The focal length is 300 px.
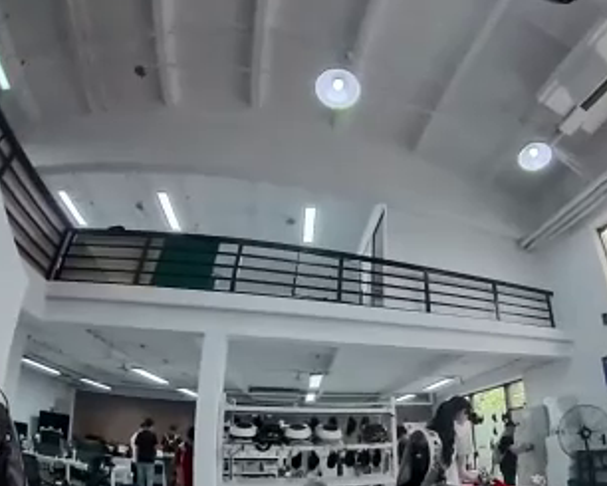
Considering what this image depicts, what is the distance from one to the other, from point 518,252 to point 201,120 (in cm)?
611.9

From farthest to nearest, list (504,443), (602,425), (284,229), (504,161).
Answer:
1. (284,229)
2. (504,161)
3. (504,443)
4. (602,425)

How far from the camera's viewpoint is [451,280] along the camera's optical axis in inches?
167.49

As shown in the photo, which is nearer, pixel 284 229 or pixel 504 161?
pixel 504 161

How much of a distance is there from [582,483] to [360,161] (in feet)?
21.220

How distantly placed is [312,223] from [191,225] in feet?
9.111

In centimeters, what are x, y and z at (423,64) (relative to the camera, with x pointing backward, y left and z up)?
(-410.4, -150.1, 271.0)

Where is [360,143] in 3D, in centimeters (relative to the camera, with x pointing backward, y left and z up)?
(-532.2, -89.0, 174.0)

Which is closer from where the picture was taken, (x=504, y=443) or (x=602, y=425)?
(x=602, y=425)

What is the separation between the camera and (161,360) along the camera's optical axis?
5.108 meters

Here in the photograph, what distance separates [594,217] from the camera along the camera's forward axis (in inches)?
143.09

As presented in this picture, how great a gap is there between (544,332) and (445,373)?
2.220 metres

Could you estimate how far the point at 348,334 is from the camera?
3447 millimetres

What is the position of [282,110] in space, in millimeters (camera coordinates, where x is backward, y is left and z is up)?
(-5385, 434, 2237)

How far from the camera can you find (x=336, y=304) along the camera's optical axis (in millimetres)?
3591

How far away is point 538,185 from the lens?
4822mm

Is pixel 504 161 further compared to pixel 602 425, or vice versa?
pixel 504 161

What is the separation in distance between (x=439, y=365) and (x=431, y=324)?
1.382m

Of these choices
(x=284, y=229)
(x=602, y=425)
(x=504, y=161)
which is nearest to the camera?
(x=602, y=425)

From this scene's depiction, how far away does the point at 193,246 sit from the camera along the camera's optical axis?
427.8cm

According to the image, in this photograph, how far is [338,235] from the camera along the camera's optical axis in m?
6.735

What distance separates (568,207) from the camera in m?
3.708

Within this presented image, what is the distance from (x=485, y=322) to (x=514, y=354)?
0.752 metres
